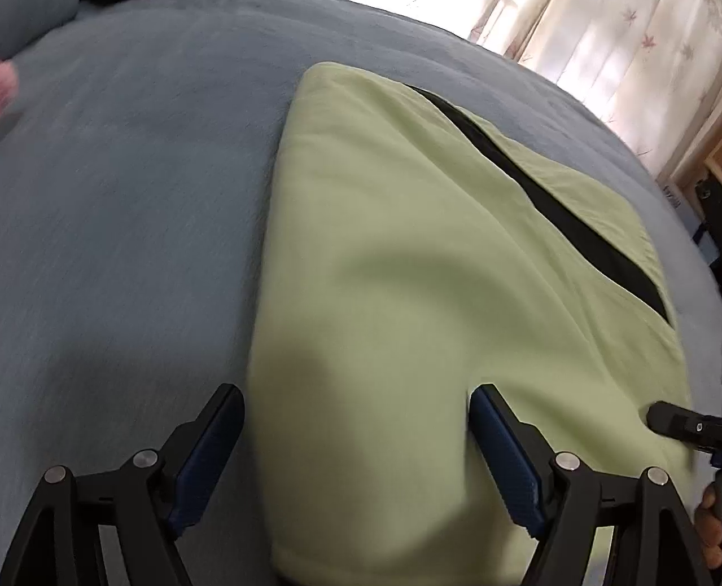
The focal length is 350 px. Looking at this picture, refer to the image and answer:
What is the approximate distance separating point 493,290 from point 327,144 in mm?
100

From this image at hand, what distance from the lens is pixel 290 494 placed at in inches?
3.20

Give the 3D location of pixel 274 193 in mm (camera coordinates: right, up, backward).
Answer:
(-36, 42, -139)

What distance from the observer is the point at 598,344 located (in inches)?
6.36

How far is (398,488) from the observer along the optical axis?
82 millimetres

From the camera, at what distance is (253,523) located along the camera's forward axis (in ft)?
0.26

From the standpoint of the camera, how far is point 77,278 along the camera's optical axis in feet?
0.30

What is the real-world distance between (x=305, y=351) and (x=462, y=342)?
56 millimetres

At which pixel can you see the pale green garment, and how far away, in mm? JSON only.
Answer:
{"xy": [411, 267], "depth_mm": 124}

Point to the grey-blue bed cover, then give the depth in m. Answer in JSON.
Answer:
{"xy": [117, 210], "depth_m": 0.112}

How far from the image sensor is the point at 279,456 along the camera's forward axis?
8.6 centimetres

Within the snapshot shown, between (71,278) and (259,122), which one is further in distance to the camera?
(259,122)

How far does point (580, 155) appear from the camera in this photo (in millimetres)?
378

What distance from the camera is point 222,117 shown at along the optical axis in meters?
0.16

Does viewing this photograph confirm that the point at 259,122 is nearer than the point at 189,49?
Yes

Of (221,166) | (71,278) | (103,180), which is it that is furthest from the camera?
(221,166)

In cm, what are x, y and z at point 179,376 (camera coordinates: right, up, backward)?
(-5.5, -2.5, -9.3)

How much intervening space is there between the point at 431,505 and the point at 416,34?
629 millimetres

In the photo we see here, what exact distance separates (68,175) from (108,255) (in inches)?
2.23
